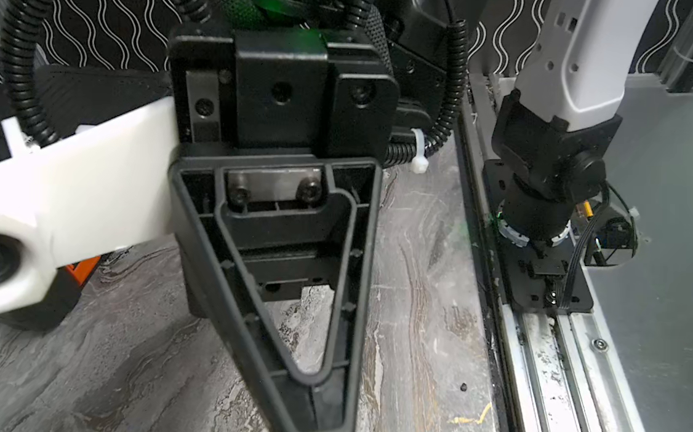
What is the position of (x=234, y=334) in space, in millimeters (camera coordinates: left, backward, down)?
(25, -87, 24)

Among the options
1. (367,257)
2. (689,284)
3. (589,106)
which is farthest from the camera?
(689,284)

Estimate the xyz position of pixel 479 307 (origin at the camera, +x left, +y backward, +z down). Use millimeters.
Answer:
(-126, -405, 84)

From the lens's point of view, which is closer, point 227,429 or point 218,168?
point 218,168

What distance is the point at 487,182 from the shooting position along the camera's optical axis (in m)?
0.509

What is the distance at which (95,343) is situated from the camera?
0.390m

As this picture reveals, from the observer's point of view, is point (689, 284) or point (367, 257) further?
point (689, 284)

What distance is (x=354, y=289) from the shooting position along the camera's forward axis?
0.105 meters

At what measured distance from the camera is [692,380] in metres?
0.351

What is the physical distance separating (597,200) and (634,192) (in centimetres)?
12.7

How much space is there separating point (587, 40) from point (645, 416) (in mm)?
271

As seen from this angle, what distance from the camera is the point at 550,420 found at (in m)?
0.333

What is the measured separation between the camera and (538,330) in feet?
1.267

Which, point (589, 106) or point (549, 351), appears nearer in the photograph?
point (589, 106)

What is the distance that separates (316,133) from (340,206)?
0.022m

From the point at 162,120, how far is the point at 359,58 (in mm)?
60

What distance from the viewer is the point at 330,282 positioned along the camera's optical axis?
124mm

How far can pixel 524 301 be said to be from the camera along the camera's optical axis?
398 mm

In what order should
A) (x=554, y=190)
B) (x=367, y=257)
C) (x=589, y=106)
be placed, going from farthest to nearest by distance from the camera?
(x=554, y=190), (x=589, y=106), (x=367, y=257)

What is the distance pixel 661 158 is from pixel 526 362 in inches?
12.90

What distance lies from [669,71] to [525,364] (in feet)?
1.641

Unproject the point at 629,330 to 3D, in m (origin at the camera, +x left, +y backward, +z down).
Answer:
(-0.251, -0.382, 0.097)

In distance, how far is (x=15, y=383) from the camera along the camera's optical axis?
365 millimetres
